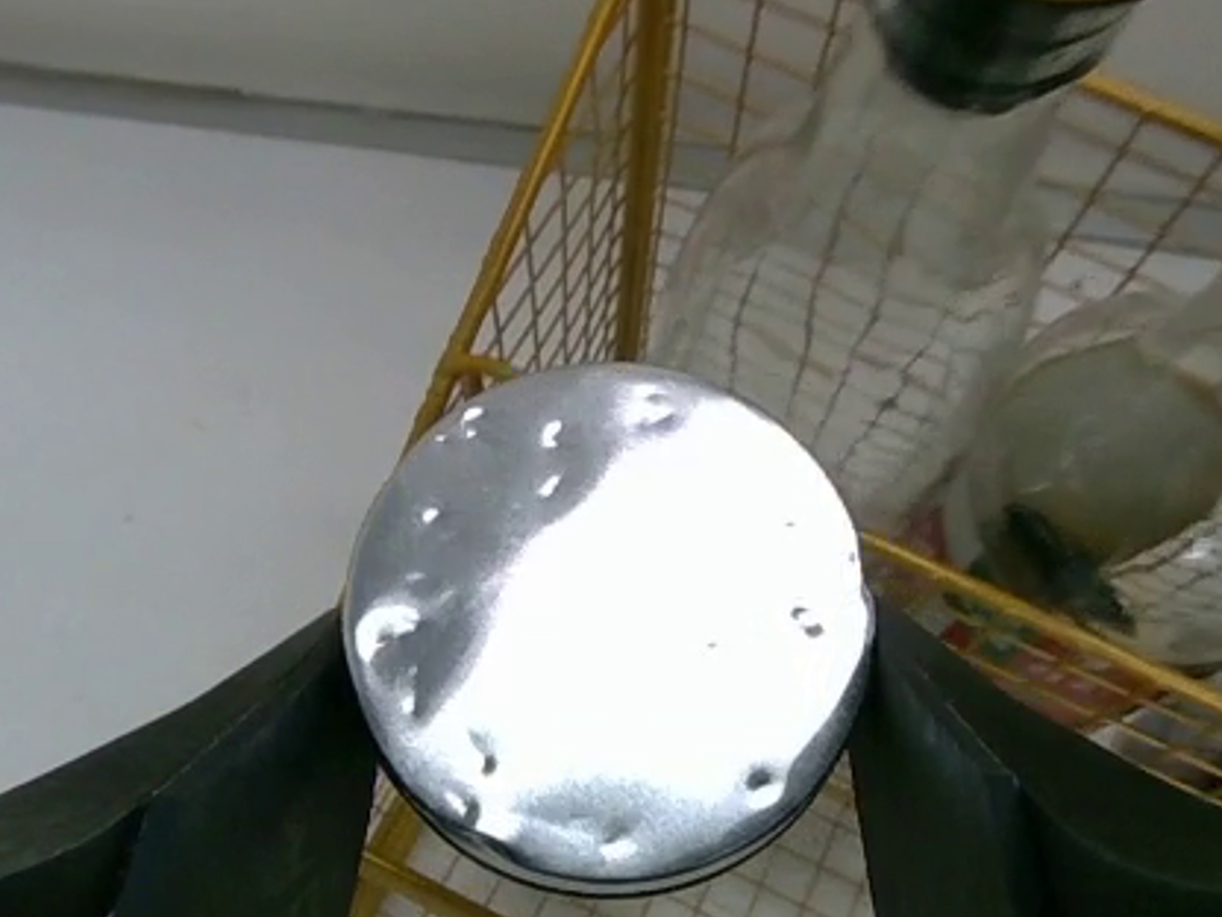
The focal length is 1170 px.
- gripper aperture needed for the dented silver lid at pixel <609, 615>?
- approx. 2.1in
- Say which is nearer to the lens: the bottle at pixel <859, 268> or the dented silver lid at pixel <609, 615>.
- the dented silver lid
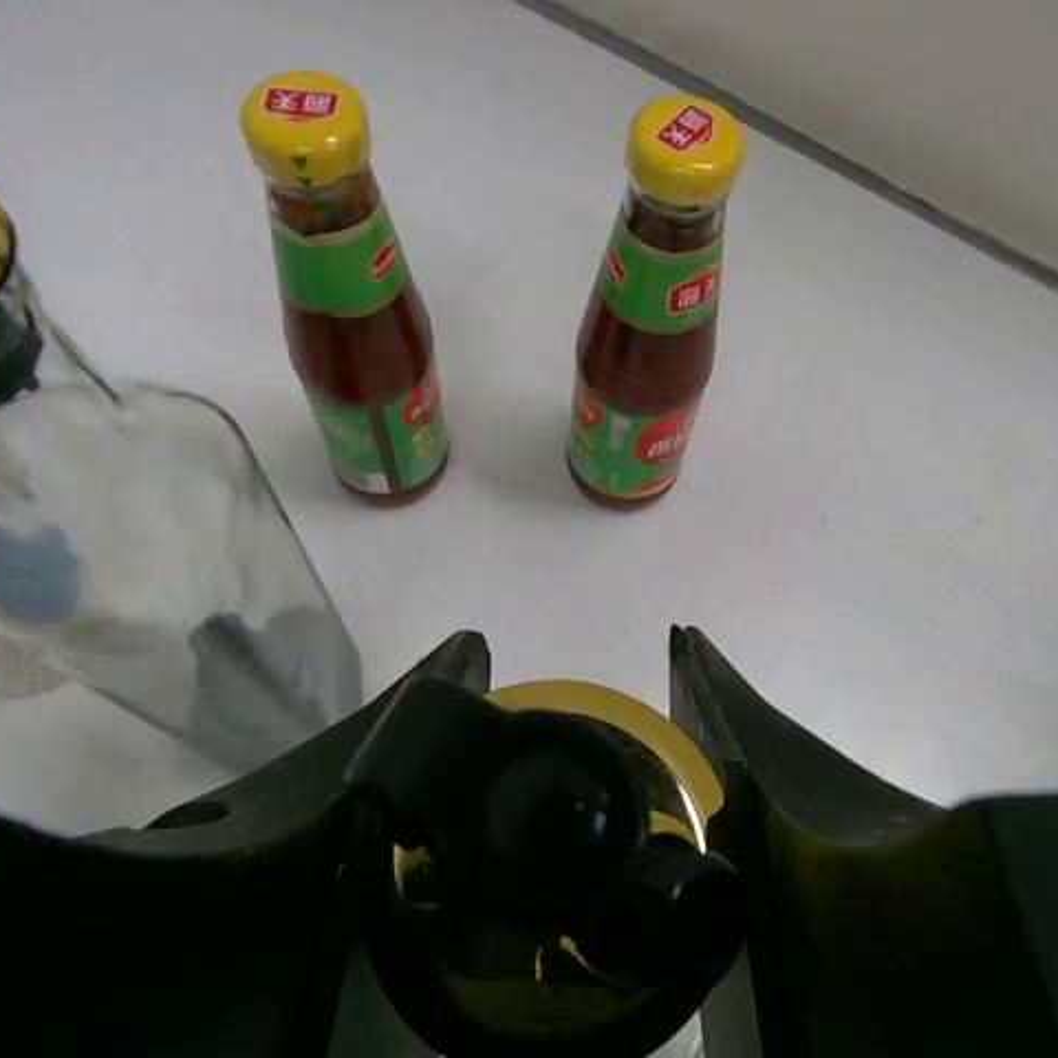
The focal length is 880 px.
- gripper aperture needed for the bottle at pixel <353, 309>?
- approx. 1.6in
